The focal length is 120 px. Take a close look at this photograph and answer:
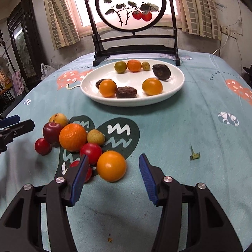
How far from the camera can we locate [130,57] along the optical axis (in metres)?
0.47

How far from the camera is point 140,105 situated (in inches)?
7.93

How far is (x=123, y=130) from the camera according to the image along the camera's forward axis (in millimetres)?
193

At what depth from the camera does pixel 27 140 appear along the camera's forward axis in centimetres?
20.6

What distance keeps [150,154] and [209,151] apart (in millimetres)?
91

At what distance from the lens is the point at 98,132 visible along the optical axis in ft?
0.56

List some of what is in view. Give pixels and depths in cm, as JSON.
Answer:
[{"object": "white oval plate", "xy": [126, 103], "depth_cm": 19.5}, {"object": "small orange fruit", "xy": [111, 166], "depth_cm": 12.6}, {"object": "green stem scrap", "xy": [195, 154], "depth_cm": 14.3}, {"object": "dark red plum", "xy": [52, 132], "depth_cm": 16.7}]

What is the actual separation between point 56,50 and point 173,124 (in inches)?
64.00

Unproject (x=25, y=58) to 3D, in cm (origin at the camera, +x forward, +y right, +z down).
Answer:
(99.4, -135.5, -95.4)

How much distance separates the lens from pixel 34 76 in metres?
1.19

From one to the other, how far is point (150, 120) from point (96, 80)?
0.21 meters

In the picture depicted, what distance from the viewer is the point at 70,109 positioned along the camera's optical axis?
0.829 feet

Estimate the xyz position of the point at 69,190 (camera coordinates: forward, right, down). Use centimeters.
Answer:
(6.4, -3.6, 4.3)

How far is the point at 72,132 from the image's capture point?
161 millimetres

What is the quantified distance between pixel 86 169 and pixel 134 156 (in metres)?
0.07

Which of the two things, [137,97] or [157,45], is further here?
[157,45]

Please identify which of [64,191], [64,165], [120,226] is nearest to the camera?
[64,191]

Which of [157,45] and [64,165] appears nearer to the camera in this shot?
[64,165]
